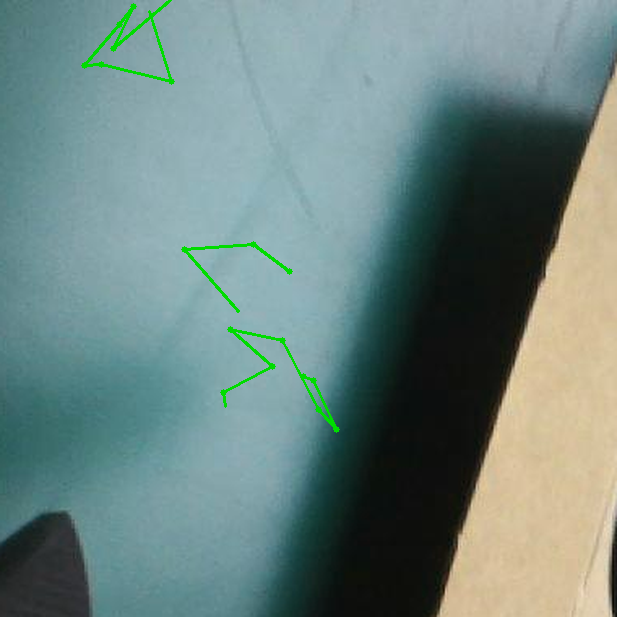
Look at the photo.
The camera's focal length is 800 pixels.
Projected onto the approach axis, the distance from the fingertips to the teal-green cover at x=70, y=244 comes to 87 millimeters.
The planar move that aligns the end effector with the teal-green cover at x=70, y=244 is 64 millimeters left and 28 millimeters up.
